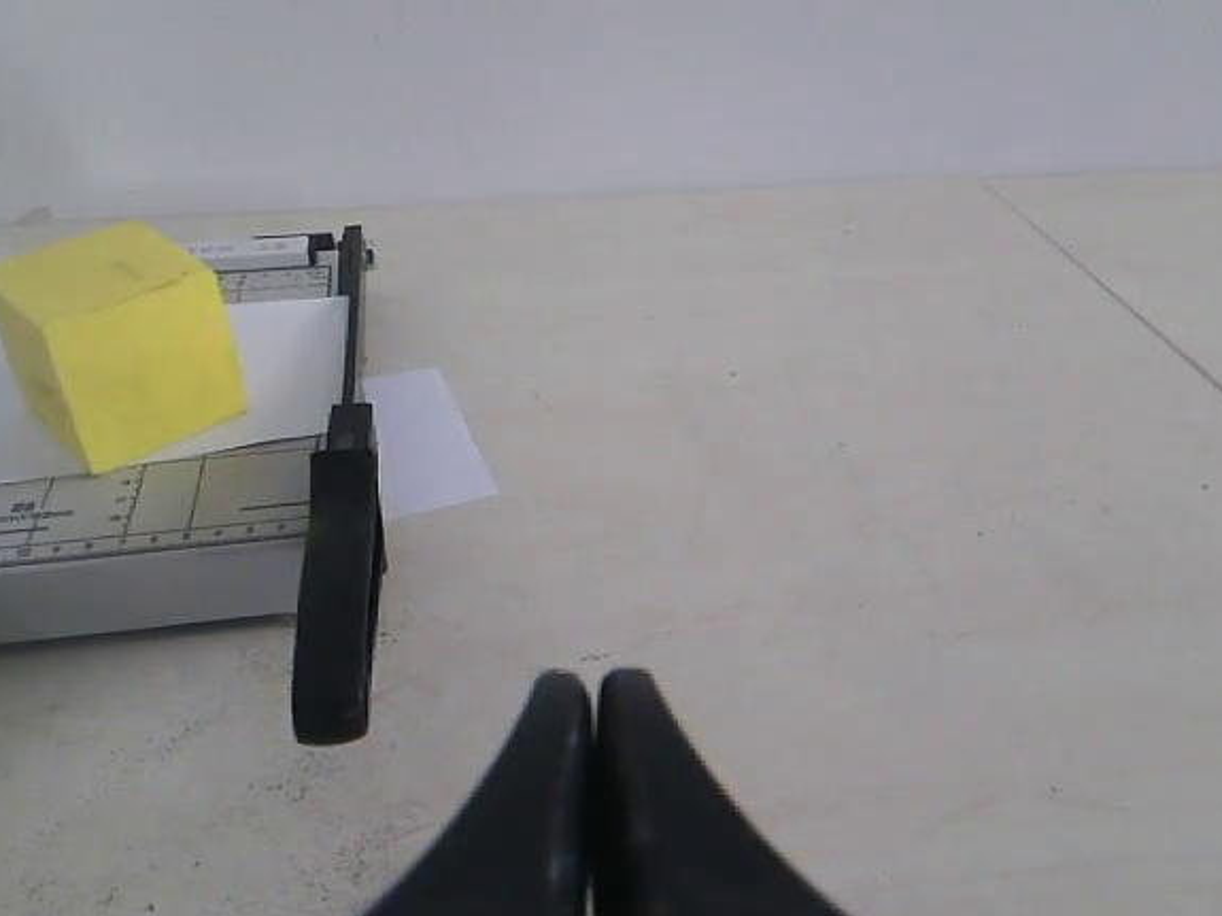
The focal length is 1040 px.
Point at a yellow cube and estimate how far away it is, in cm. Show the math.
Location: (109, 317)
Edge pixels: (82, 237), (157, 449)
Size in pixels = sqrt((157 - 82)^2 + (449 - 237)^2) = 225 px
Physical size: about 8.4 cm
Depth = focal length * physical size / size in pixels = 1040 * 8.4 / 225 = 38.8 cm
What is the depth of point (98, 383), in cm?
36.1
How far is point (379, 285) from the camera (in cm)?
58.1
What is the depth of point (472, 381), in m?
0.500
